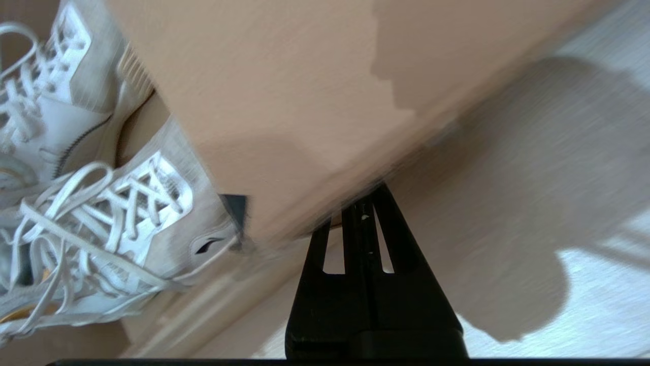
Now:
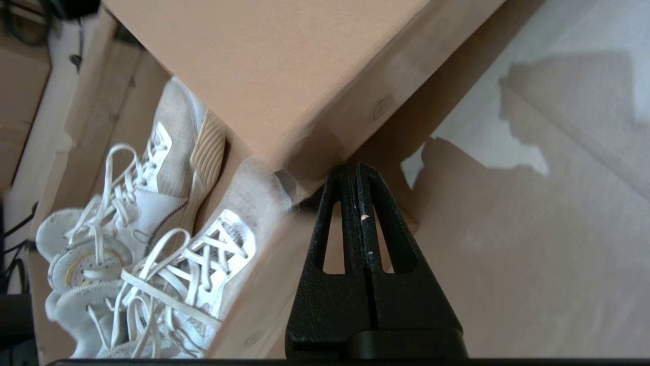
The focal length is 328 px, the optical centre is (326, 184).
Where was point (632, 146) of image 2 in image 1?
[572, 46]
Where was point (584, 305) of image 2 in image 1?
[527, 200]
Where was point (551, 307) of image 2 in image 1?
[499, 206]
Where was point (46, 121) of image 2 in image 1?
out of view
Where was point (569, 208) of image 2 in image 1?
[516, 111]
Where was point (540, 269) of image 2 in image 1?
[489, 172]
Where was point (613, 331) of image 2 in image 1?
[550, 218]
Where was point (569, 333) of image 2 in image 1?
[514, 226]
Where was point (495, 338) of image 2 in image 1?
[450, 241]
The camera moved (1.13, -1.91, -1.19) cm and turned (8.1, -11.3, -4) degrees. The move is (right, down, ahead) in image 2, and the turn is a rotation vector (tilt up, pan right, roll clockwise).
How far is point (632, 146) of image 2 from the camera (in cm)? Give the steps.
Match in image 1: (572, 46)
Lens distortion: small
Corrected for the turn = (572, 46) rotated by (-8.1, 11.3, 4) degrees = (685, 99)
Shift in x = 685 - 632 = 53 px
Pixels from centre = 685 - 326 = 359 px
Depth = (focal length · move right - pixels from centre · move ahead) / shift = (328 · 1.13 - 359 · (-1.19)) / 53 = (370.64 - (-427.21)) / 53 = 797.85 / 53 = 15.1 cm
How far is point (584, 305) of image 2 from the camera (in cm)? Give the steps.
Match in image 1: (527, 200)
Lens distortion: small
Corrected for the turn = (527, 200) rotated by (-8.1, 11.3, 4) degrees = (632, 273)
Shift in x = 632 - 584 = 48 px
Pixels from centre = 632 - 326 = 306 px
Depth = (focal length · move right - pixels from centre · move ahead) / shift = (328 · 1.13 - 306 · (-1.19)) / 48 = (370.64 - (-364.14)) / 48 = 734.78 / 48 = 15.3 cm
